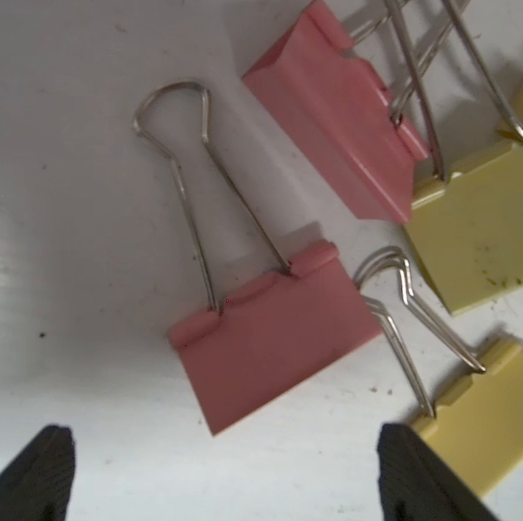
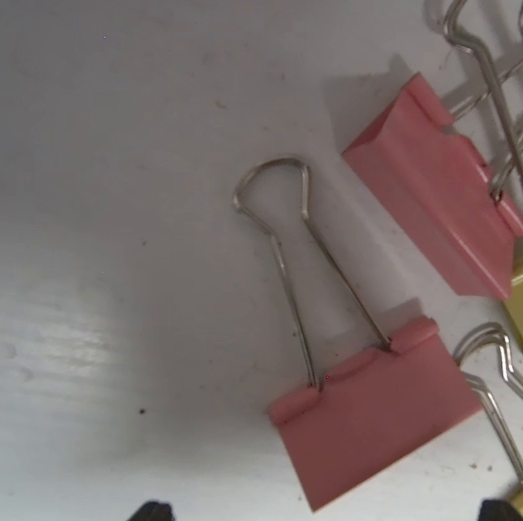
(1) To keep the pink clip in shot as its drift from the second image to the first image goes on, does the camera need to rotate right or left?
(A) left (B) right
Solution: (A) left
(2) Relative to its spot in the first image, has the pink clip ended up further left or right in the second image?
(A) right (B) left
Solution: (A) right
